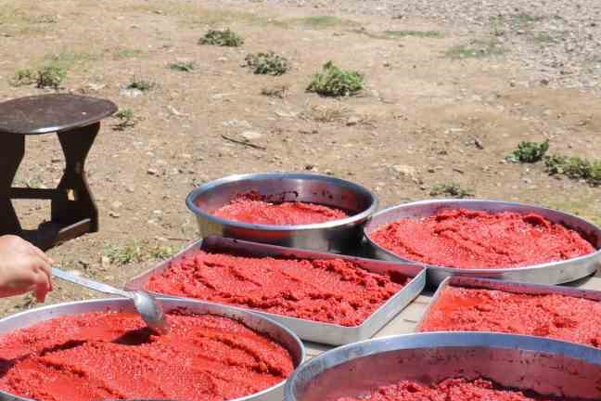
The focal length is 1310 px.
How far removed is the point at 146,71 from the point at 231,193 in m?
5.04

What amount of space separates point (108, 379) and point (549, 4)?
877 centimetres

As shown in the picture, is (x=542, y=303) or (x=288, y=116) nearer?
(x=542, y=303)

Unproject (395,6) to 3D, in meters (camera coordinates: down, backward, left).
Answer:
(-1.54, -10.55, -0.74)

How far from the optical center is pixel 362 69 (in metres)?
8.54

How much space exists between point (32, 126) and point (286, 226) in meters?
2.52

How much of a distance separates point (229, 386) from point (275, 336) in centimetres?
22

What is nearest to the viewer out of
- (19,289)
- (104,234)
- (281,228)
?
(19,289)

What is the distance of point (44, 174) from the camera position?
6.59 meters

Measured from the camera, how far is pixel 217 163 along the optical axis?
6.75 m

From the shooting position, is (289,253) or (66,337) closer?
(66,337)

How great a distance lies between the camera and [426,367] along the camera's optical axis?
7.41 ft

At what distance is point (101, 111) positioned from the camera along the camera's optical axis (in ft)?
18.7

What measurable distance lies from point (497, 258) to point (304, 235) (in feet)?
1.46

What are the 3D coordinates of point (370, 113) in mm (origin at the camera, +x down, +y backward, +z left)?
(-491, -7527, -393)

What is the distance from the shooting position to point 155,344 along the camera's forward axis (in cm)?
248

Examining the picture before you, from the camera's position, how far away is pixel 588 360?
2.18 m

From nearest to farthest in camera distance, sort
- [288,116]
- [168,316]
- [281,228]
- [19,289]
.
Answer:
[19,289] < [168,316] < [281,228] < [288,116]

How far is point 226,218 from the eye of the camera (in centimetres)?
324

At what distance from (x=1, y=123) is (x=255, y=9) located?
523 cm

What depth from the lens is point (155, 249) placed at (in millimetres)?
5735

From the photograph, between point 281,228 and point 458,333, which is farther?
point 281,228

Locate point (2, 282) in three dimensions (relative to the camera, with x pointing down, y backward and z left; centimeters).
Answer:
(13, -212, 49)
